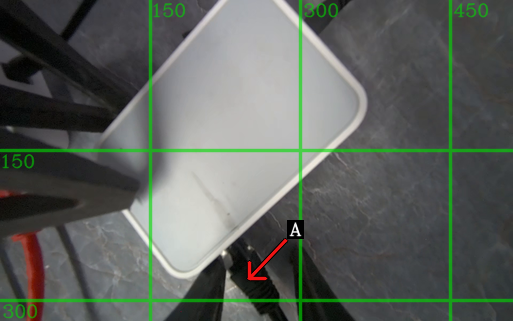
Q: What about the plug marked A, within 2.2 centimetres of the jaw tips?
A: yes
